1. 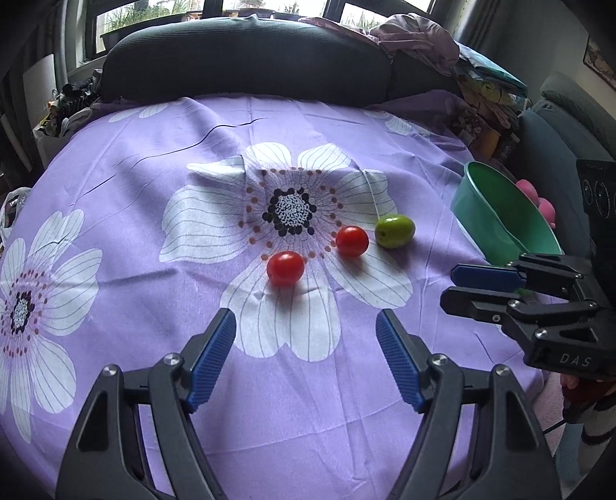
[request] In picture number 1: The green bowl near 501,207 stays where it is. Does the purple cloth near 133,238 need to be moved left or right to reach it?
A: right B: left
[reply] A
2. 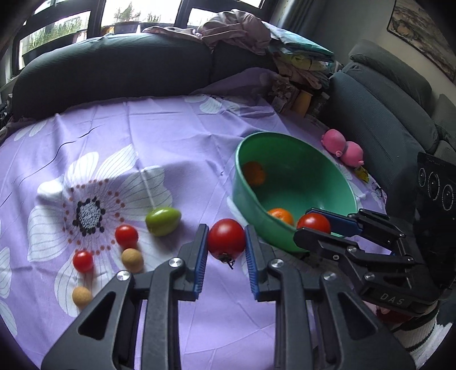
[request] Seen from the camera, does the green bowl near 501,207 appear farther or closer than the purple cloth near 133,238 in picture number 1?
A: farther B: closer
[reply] A
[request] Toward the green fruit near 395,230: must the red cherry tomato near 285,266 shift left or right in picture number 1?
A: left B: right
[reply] B
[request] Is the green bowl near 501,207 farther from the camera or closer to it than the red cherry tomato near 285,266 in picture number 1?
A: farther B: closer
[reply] A
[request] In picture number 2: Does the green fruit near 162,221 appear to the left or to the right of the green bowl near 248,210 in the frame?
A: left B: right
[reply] A
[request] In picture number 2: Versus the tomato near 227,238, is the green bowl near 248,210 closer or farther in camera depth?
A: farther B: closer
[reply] A
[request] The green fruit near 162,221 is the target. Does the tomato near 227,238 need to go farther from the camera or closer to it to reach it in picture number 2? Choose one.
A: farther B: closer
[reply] A
